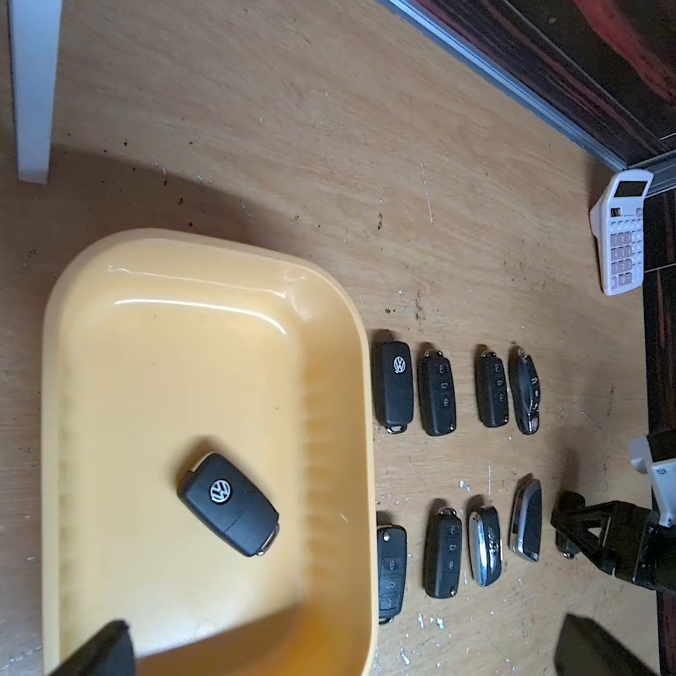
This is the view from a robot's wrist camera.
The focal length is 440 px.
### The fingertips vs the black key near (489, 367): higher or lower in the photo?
lower

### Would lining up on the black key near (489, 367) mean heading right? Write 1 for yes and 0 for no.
1

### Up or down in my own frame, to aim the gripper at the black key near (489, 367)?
down

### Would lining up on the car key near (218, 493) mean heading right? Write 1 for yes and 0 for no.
0

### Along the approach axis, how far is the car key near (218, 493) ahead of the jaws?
5.6 in

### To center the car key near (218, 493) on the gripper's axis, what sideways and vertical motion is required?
left: 2.8 in / down: 3.1 in

